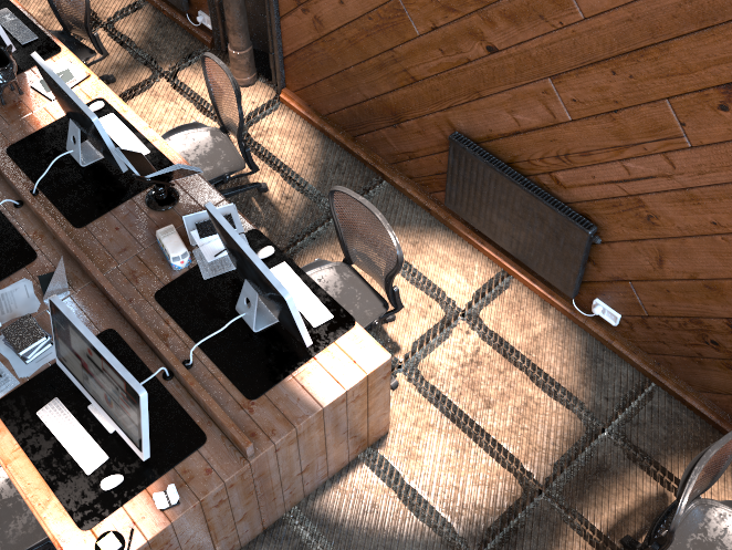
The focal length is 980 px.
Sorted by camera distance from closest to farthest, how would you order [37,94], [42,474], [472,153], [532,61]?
1. [42,474]
2. [532,61]
3. [472,153]
4. [37,94]

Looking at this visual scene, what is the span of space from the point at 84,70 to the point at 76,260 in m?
1.59

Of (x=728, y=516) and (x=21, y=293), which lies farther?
(x=21, y=293)

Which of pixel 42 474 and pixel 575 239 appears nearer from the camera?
pixel 42 474

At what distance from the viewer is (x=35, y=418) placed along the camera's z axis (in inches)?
181

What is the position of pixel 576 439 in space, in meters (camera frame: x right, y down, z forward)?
(1.12, 0.87, 5.37)

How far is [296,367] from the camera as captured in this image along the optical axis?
15.6ft

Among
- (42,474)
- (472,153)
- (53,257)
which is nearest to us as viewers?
(42,474)

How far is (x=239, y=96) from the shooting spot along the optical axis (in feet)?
18.0

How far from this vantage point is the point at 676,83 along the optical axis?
14.0 feet

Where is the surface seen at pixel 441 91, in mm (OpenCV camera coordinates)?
(430, -1046, 5574)

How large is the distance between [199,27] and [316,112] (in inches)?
52.7

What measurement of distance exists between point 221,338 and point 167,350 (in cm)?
29

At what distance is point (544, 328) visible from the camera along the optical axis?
5.80 m

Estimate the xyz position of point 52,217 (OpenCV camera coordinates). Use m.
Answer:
(-1.74, -0.32, 5.36)

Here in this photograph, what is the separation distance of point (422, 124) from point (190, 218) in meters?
1.55

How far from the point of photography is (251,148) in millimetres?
6703

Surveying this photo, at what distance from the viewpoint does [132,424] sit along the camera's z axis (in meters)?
4.26

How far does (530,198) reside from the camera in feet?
17.7

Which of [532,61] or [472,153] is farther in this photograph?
[472,153]

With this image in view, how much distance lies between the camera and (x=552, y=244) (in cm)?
548

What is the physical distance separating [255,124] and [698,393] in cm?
338

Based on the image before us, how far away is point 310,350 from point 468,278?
1537 mm
